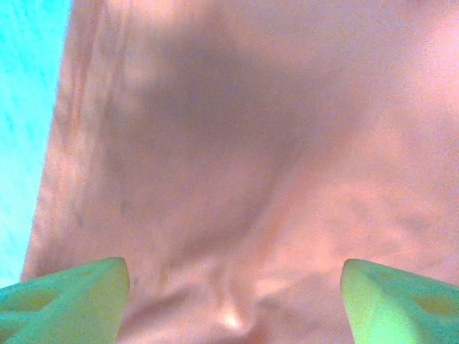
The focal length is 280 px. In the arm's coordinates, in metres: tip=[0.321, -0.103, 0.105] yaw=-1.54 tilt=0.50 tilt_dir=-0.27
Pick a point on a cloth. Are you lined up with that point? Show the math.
Cloth: at (242, 146)
Where the gripper would land: (212, 223)
Error right in the image: about 0.020 m
Error up in the image: about 0.051 m
Image right, in the arm's axes = (cos(yaw), sin(yaw)) = (cos(-1.54), sin(-1.54)) = (0.031, -1.000)
Image up, in the arm's axes = (-sin(yaw), cos(yaw)) = (1.000, 0.031)
Move = error right * image right + error up * image up = 0.020 * (0.031, -1.000) + 0.051 * (1.000, 0.031) = (0.052, -0.018) m
Target = tip + move = (0.321, -0.103) + (0.052, -0.018) = (0.373, -0.121) m
Length of the move = sqrt(0.052^2 + (-0.018)^2) = 0.055 m
Lined up (within 0.02 m)? 0.055 >= 0.02, so no
